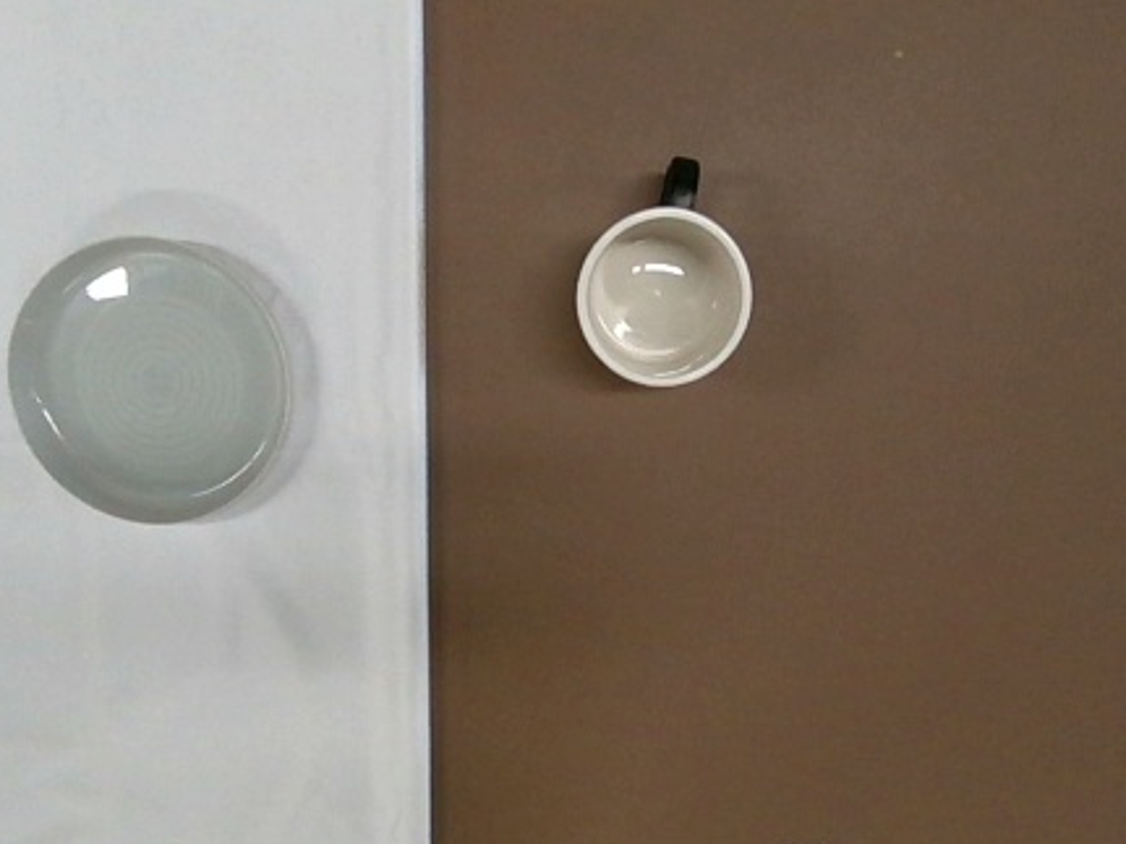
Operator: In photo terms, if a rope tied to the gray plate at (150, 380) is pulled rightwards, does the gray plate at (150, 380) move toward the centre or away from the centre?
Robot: Toward the centre
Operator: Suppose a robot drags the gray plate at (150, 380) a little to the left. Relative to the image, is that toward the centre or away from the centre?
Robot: Away from the centre
